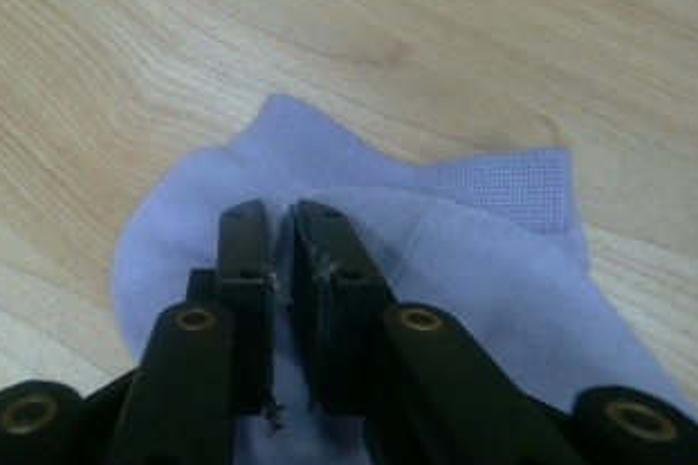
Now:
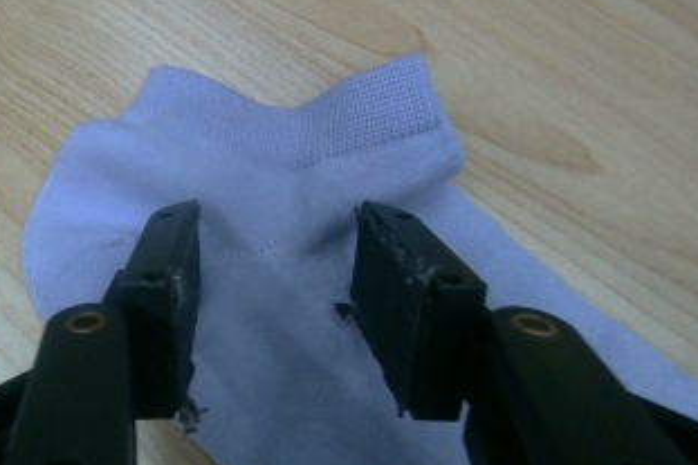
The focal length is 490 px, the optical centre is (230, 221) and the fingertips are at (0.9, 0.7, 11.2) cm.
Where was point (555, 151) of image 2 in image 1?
out of view
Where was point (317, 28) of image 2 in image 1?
[431, 133]
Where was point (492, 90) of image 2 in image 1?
[648, 181]
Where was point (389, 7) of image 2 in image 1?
[508, 96]
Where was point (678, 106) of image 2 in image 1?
out of view
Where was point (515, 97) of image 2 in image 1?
[676, 185]
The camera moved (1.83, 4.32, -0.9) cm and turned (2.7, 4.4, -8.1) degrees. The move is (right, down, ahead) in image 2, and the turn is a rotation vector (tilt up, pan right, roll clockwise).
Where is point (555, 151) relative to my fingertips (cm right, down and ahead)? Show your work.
Match in image 1: out of view, so can't triangulate
Depth ≈ 12.2 cm
Right of the camera = (x − centre x) × depth / focal length = (555 − 230) × 12.2 / 490 = 8.1 cm
Down from the camera = (y − centre y) × depth / focal length = (151 − 221) × 12.2 / 490 = -1.7 cm
Offset = (right, down, depth) − fingertips = (8.1, -1.7, 12.2) − (0.9, 0.7, 11.2) = (7.2, -2.4, 1.0) cm
If I closed now, would that point be between the fingertips? no
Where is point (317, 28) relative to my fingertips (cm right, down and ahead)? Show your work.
Match in image 1: (431, 133)
Lens distortion: small
With the camera's turn undone = (431, 133) rotated by (-2.7, -4.4, 8.1) degrees = (396, 184)
Parallax in y = 184 − 28 = 156 px
Pixels from centre = 184 − 221 = -37 px
Depth = (focal length × move down − pixels from centre × move ahead) / parallax = (490 × 4.32 − (-37) × (-0.9)) / 156 = (2116.8 − 33.3) / 156 = 2083.5 / 156 = 13.4 cm
Right of the camera = (x − centre x) × depth / focal length = (317 − 230) × 13.4 / 490 = 2.4 cm
Down from the camera = (y − centre y) × depth / focal length = (28 − 221) × 13.4 / 490 = -5.3 cm
Offset = (right, down, depth) − fingertips = (2.4, -5.3, 13.4) − (0.9, 0.7, 11.2) = (1.5, -6.0, 2.2) cm
If I closed now, would that point be between the fingertips? no
